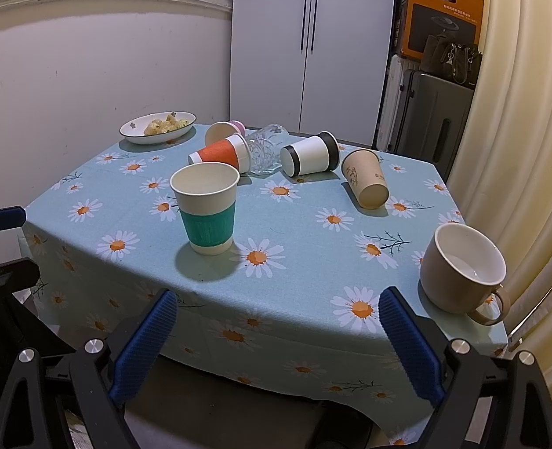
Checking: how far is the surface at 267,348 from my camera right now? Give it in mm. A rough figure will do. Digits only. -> 294
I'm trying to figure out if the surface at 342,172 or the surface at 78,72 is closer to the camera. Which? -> surface at 342,172
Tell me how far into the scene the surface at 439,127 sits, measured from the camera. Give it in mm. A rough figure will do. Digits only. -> 1024
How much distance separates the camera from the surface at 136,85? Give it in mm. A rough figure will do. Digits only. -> 883
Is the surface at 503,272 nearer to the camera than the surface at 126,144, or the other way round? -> surface at 503,272
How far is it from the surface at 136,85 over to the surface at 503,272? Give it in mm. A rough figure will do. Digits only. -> 1219
